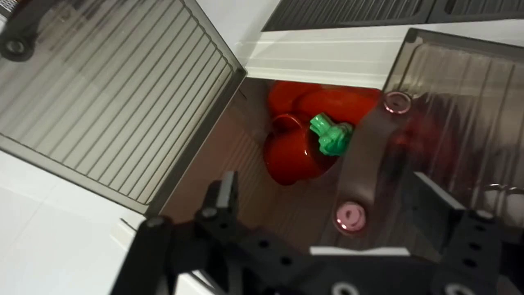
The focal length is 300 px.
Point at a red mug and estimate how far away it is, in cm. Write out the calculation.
Pixel: (295, 161)
Edge pixels: (272, 132), (314, 177)
Apparent span = √((314 − 272)² + (177 − 132)²) = 62 px
Real span ≈ 9.4 cm
Distance = focal length × real span ÷ apparent span = 300 × 9.4 ÷ 62 = 45.5 cm
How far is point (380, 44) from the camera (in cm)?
28.7
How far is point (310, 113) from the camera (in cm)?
42.7
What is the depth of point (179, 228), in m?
0.11
